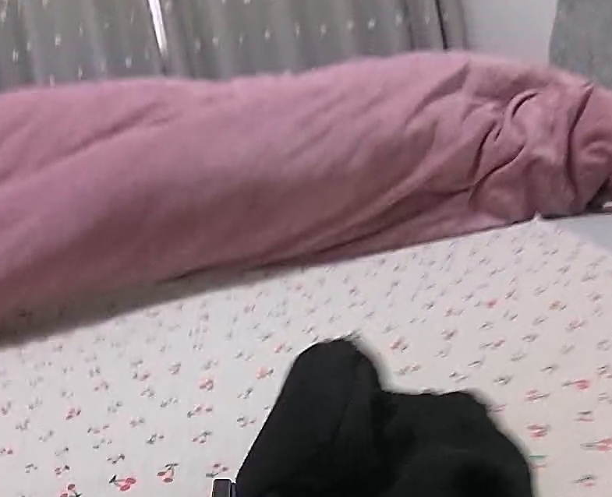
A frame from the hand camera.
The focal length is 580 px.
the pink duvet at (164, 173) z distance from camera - 61.2 centimetres
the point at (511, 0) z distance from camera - 195.3 centimetres
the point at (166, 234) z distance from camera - 61.2 centimetres
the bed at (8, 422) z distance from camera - 40.3 centimetres
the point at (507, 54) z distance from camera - 209.4 centimetres
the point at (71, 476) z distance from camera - 32.2 centimetres
